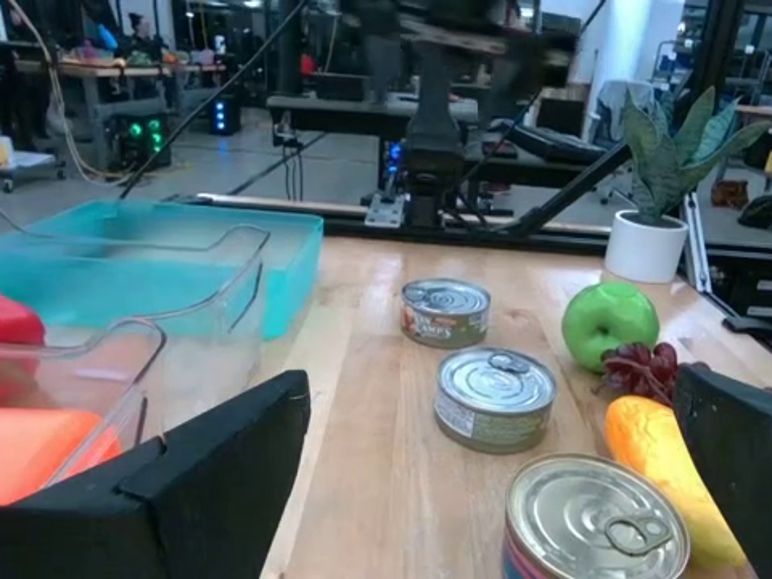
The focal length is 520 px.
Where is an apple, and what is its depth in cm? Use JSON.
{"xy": [608, 320], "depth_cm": 44.0}
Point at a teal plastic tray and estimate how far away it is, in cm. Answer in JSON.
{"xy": [114, 259], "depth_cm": 43.4}
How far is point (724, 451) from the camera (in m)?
0.089
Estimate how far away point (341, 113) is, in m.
1.197
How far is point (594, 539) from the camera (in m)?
0.247
